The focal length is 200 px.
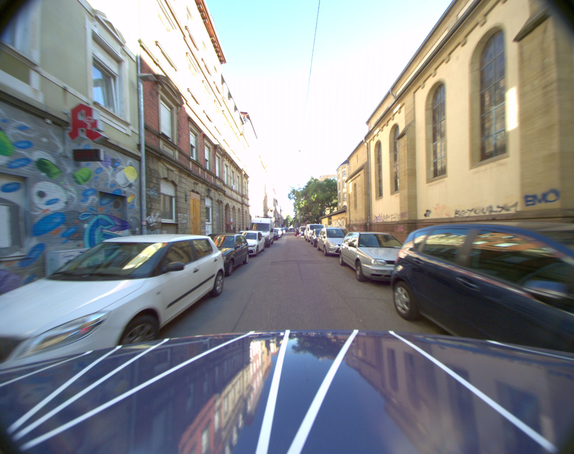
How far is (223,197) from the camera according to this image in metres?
17.3

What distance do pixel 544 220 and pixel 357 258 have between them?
4.41 m

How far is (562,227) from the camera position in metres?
4.53

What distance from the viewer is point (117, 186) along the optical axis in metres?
6.76

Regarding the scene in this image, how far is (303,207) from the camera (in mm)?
47617

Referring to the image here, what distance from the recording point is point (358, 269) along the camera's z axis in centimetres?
567

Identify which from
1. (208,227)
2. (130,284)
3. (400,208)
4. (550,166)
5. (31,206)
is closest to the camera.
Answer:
(130,284)

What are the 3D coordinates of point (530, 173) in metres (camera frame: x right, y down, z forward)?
(6.24, -1.44, 5.20)

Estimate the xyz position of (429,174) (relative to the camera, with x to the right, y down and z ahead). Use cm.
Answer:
(685, -264, 976)

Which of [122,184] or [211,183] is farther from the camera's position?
[211,183]

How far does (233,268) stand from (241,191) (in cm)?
1785

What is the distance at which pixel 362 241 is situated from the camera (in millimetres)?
6455

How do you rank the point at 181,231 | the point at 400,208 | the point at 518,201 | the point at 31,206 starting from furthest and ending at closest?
1. the point at 400,208
2. the point at 181,231
3. the point at 518,201
4. the point at 31,206

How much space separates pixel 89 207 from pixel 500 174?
12.5 m

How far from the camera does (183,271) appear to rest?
3.35 m

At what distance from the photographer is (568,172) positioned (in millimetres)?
4610

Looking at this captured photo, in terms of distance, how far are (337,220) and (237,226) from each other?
14.3 metres

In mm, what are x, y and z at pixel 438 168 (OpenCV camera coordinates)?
(7234, -2898, 9691)

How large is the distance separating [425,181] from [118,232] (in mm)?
13246

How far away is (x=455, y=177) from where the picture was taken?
26.8 ft

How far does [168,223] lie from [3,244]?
5.49 metres

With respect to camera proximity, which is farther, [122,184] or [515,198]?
[122,184]

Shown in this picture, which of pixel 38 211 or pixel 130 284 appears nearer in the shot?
pixel 130 284
